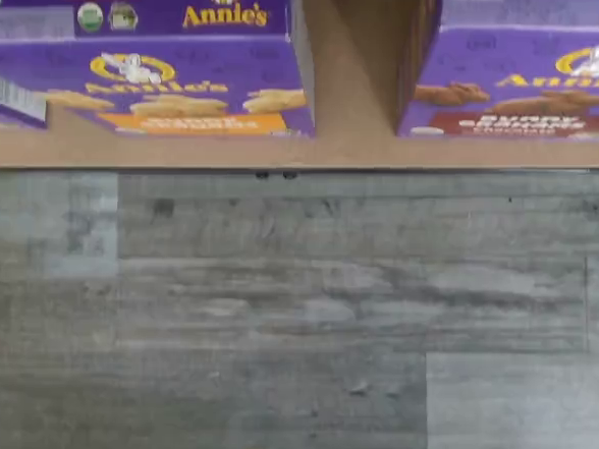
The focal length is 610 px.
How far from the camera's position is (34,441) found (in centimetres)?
50.2

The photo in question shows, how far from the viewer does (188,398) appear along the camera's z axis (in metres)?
0.494

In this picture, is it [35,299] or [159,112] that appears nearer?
[159,112]

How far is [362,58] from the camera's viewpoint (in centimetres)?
42.5

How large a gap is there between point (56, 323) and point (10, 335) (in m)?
0.039

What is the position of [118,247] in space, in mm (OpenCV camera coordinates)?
(-147, 19, 505)

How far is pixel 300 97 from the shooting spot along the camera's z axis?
311 millimetres

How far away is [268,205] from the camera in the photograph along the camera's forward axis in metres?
0.497

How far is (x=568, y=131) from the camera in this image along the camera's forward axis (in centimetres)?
37.7

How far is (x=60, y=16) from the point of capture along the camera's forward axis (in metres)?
0.234

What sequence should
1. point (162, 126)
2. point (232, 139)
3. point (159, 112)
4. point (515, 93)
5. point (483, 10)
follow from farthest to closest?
point (232, 139)
point (162, 126)
point (159, 112)
point (515, 93)
point (483, 10)

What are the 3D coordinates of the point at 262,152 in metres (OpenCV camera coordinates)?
(-0.026, -0.051, 0.431)

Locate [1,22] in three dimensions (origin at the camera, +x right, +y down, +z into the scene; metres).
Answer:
(-0.112, -0.076, 0.236)

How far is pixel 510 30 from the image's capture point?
22.3cm

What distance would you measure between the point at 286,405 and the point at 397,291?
0.126m

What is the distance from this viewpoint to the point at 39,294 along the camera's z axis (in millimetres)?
508

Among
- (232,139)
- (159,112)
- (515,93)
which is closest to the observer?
(515,93)

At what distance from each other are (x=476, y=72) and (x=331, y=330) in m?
0.271

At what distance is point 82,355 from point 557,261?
38.6cm

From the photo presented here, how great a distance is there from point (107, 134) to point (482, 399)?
0.344 meters

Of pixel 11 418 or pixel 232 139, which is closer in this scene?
pixel 232 139

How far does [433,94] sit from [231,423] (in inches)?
12.34

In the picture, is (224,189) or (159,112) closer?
(159,112)
